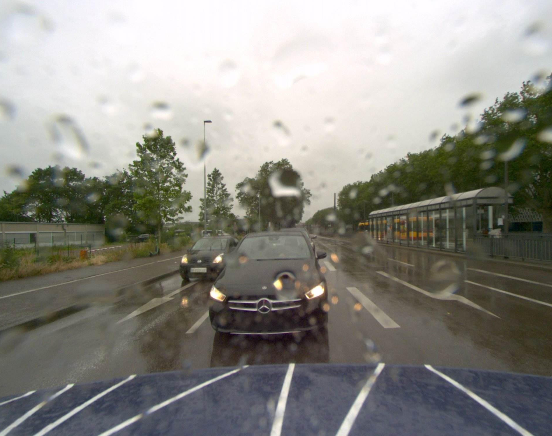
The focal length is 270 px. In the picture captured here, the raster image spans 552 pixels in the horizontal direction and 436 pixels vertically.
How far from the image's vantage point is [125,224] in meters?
54.9

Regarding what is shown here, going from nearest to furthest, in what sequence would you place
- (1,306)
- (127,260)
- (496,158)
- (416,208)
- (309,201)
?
1. (1,306)
2. (127,260)
3. (416,208)
4. (496,158)
5. (309,201)

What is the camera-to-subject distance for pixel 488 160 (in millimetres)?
30945

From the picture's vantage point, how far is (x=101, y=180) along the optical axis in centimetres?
6180

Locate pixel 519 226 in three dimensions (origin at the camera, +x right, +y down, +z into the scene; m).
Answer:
(61.78, 2.06, 63.03)

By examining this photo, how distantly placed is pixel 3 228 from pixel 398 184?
69645mm

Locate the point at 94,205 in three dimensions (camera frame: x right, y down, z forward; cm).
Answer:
(-3883, -262, 6022)

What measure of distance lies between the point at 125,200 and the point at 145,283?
178 ft

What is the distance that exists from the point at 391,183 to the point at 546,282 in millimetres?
55374

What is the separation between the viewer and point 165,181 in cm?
2003

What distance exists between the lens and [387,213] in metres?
22.5

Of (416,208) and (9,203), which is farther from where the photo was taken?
(9,203)

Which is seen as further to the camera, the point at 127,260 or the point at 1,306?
the point at 127,260

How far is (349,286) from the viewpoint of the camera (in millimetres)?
7396

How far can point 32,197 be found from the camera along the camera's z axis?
5807 centimetres

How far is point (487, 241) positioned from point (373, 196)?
63151 mm

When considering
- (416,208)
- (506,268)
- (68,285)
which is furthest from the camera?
(416,208)

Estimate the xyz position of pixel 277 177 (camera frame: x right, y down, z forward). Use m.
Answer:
(0.59, -8.92, 59.47)

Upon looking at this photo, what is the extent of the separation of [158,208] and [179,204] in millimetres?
2188

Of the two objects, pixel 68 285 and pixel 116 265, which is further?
pixel 116 265

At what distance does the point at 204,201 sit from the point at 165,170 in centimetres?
1200

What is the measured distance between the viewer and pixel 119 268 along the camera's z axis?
12.1 metres

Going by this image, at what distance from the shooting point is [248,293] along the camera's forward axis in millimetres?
3615
